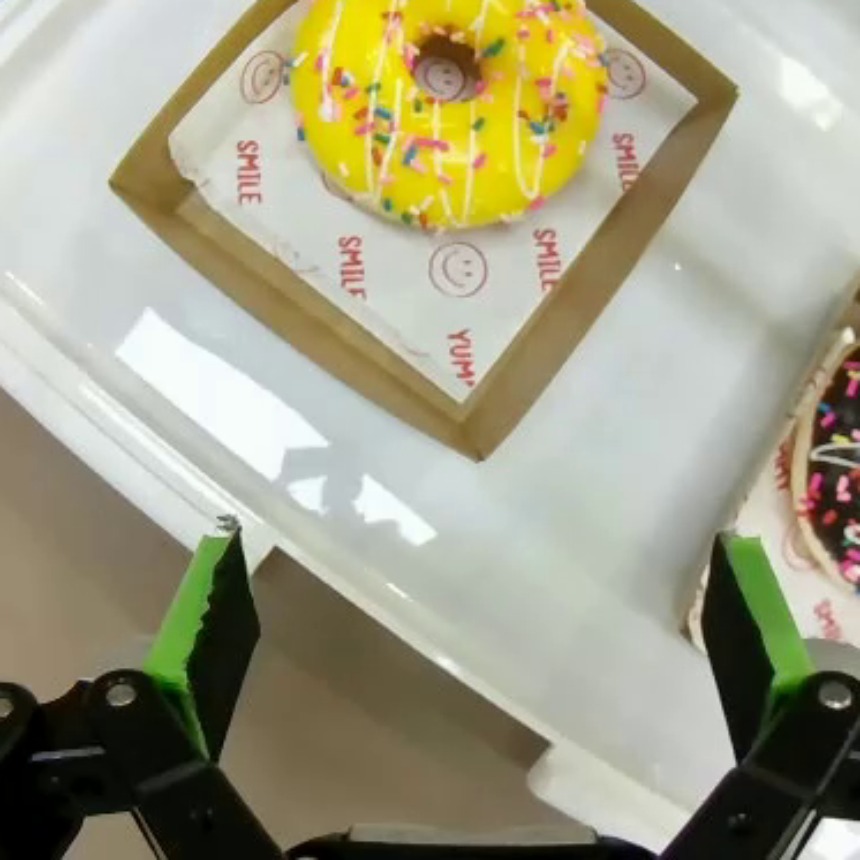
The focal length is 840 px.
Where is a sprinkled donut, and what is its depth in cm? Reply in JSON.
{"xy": [476, 155], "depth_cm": 22.7}
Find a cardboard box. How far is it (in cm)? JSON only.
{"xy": [148, 180], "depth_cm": 22.8}
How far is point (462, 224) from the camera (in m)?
0.24
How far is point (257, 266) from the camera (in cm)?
24.4
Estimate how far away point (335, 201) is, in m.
0.25
